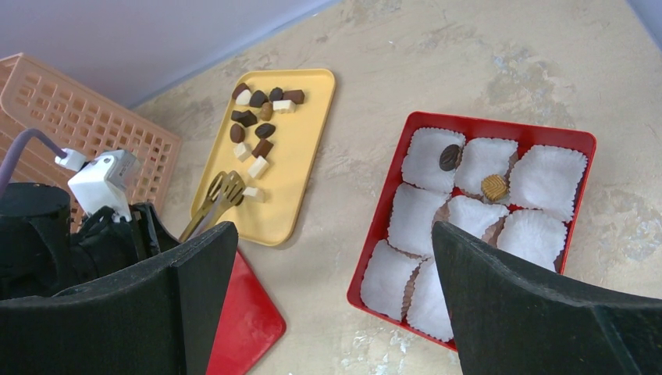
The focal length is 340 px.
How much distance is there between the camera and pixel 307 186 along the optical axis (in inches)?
20.81

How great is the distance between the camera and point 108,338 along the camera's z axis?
0.07 m

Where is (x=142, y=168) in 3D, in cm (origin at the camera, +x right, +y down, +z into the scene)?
(-35.9, -4.6, 61.9)

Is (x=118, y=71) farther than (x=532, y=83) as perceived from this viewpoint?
Yes

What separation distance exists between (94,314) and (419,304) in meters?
0.37

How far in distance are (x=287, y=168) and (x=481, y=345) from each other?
47.6 centimetres

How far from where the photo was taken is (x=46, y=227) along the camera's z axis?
0.26m

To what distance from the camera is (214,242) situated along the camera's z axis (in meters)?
0.12

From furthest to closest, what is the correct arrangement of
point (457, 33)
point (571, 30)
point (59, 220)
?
point (457, 33) → point (571, 30) → point (59, 220)

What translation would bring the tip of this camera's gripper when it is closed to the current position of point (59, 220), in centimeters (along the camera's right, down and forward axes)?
(-22.3, 0.7, 12.0)

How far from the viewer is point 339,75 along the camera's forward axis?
56.9 centimetres

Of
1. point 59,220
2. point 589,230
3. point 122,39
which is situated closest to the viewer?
point 59,220

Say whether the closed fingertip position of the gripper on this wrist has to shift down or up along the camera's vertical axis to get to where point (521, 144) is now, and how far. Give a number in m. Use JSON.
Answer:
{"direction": "up", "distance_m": 0.073}

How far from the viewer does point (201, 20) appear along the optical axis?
2.173ft

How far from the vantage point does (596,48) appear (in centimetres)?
41.1

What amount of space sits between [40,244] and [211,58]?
585 mm

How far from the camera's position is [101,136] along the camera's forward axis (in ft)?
1.81

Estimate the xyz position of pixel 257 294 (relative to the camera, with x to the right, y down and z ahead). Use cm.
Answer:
(-11.9, 15.1, 50.2)

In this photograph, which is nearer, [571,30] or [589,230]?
[589,230]

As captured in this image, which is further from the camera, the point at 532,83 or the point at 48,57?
the point at 48,57

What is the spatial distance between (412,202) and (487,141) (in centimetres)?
11.9

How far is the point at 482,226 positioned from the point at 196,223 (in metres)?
0.39

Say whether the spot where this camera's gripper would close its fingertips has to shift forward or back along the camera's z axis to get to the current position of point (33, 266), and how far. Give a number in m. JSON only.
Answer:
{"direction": "forward", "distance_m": 0.118}

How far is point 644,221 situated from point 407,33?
39.9 cm

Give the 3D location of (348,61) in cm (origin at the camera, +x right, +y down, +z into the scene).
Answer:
(1.8, -22.2, 56.9)

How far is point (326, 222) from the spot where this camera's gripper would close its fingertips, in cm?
34.7

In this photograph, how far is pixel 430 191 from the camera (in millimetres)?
430
